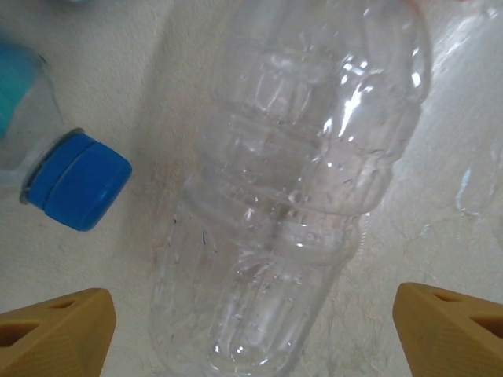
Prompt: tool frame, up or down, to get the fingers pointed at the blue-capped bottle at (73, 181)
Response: Go up.

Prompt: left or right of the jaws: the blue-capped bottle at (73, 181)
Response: It's left for the blue-capped bottle at (73, 181).

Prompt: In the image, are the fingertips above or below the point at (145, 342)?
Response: In the image, the fingertips are above the point at (145, 342).

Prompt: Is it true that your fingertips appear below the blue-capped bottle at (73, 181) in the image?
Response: Yes.

